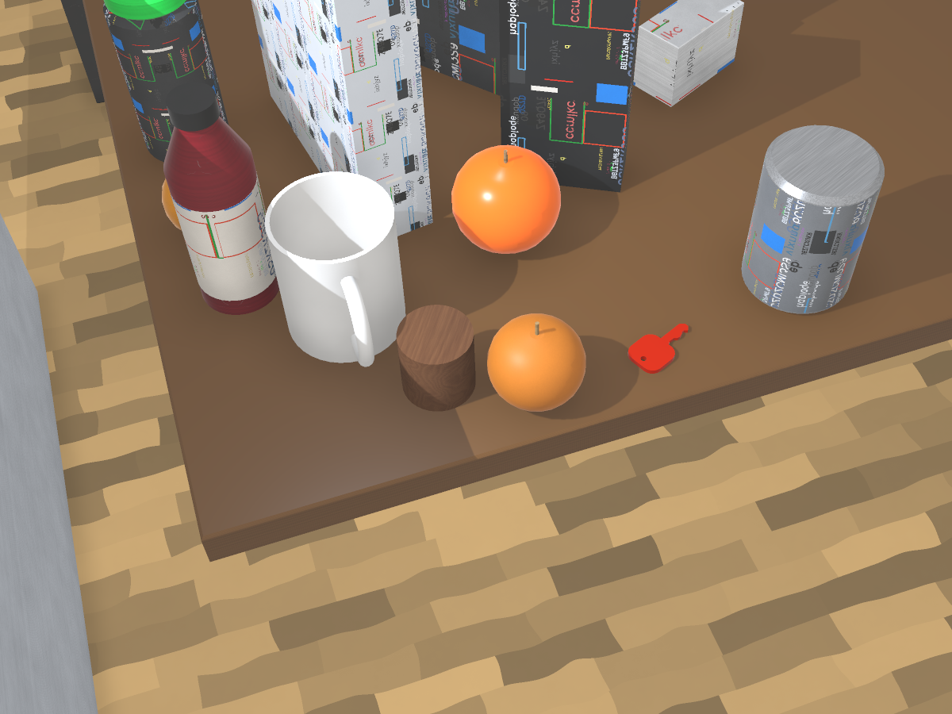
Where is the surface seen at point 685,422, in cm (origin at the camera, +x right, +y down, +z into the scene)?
(32.4, 10.1, 185.4)

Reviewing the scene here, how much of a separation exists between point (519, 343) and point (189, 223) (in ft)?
0.741

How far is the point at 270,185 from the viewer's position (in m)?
0.912

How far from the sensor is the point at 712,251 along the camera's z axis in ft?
2.813

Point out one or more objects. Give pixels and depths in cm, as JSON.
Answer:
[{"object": "box", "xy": [686, 47], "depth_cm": 91.7}, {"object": "key", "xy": [655, 350], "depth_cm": 79.9}]

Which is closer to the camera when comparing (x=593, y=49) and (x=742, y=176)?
(x=593, y=49)

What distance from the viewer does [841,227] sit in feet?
2.458

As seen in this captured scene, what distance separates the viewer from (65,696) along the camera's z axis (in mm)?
1432

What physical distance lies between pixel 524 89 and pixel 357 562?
1.025m

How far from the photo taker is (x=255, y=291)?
820mm

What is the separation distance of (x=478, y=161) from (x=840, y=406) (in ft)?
3.949

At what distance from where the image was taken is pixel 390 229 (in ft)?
2.443

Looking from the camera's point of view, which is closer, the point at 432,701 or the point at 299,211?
the point at 299,211

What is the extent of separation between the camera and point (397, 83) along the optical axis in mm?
771

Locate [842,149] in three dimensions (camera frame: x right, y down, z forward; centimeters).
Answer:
(23.2, -13.1, 75.9)

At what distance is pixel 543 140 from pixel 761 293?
0.632 ft

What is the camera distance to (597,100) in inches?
32.76
